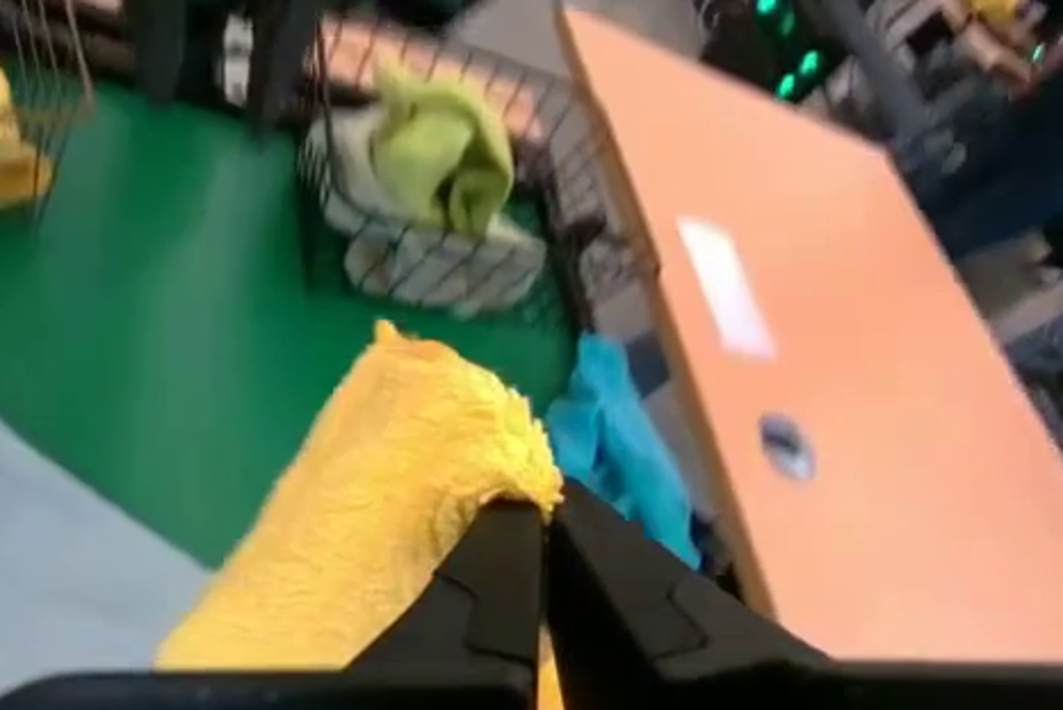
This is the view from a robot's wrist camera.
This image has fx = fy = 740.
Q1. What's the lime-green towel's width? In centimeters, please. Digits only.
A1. 9.8

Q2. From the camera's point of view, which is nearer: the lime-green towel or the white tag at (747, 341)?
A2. lime-green towel

